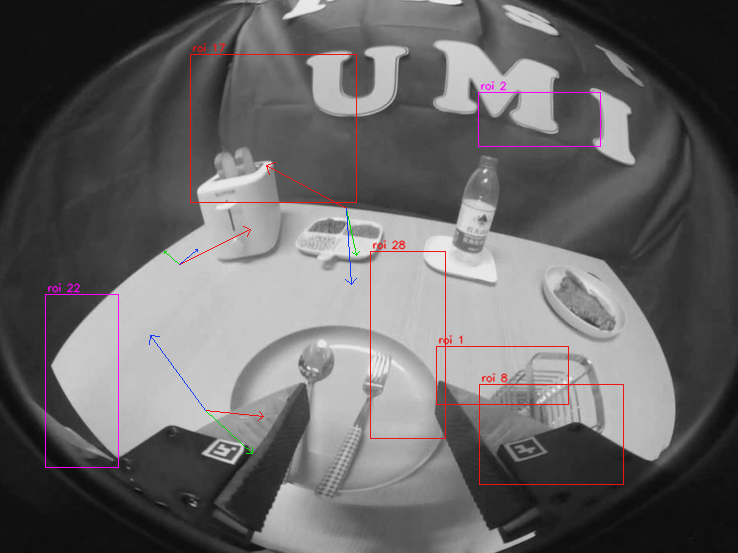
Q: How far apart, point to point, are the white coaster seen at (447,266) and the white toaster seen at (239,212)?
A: ~38.0 centimetres
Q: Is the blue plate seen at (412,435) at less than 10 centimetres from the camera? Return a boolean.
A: False
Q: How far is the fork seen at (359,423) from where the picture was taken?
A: Close to 20.5 centimetres.
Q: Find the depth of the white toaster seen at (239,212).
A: Roughly 39.0 centimetres.
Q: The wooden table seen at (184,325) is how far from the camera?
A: 29.8 centimetres, roughly.
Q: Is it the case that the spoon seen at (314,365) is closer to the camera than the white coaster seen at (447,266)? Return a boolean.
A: True
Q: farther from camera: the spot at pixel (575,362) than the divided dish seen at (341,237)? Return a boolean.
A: False
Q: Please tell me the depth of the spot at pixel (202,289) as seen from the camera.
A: The camera is 36.5 centimetres from the spot at pixel (202,289).
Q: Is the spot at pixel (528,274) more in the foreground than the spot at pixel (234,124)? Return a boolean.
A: True
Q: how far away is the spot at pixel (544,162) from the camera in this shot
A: It's about 47.4 centimetres away.
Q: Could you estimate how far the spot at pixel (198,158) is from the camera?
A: Roughly 60.3 centimetres from the viewpoint.
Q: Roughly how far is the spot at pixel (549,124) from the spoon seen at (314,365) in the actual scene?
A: approx 75.5 centimetres
